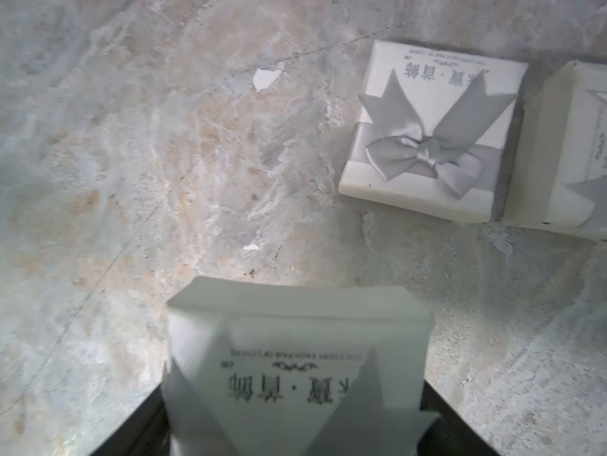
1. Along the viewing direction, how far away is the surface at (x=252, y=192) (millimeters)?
Approximately 182 mm.
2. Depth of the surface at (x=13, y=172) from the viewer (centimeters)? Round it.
20 cm.
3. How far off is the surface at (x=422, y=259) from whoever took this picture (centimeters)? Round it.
Roughly 17 cm from the viewpoint.
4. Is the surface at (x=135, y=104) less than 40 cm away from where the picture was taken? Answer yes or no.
yes
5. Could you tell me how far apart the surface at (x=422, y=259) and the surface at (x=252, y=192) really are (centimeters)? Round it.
Looks like 12 cm.
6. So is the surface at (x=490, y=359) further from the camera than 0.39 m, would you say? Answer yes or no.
no
